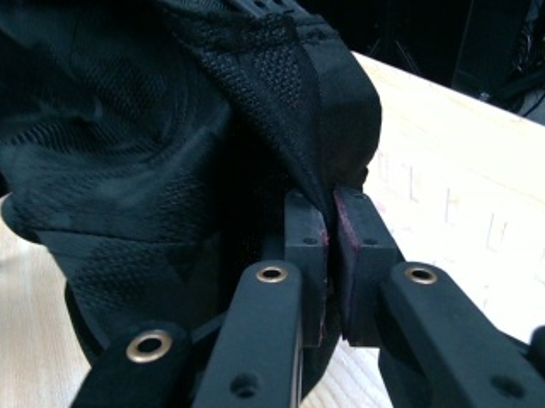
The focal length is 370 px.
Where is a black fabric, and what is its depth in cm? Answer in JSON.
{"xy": [177, 107], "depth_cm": 10.5}
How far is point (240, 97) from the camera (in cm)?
8.8
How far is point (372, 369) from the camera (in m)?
0.268
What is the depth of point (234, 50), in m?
0.087
